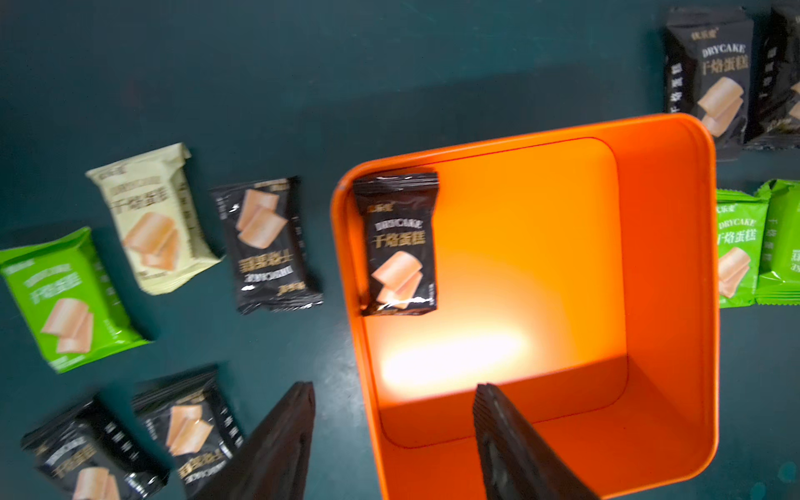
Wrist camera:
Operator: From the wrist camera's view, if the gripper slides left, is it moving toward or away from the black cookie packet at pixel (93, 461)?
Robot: toward
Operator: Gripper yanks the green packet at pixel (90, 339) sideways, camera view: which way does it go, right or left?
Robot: right
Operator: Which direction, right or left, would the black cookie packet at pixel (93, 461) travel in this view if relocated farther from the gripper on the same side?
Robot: left
